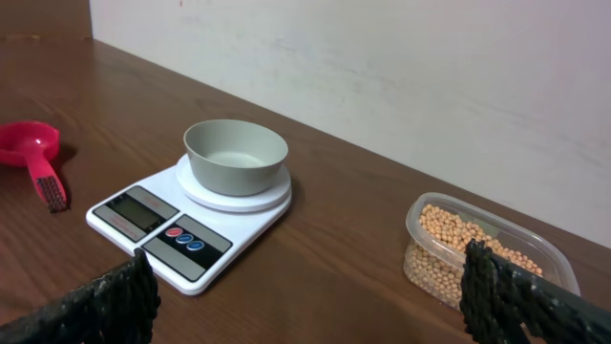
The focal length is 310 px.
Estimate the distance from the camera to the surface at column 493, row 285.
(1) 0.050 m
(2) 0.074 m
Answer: 2
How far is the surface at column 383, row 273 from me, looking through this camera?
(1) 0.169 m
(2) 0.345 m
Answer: 2
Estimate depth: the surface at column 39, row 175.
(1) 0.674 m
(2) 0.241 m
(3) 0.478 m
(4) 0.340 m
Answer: 4
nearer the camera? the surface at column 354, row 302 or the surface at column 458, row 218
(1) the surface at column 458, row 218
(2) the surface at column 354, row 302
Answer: 2
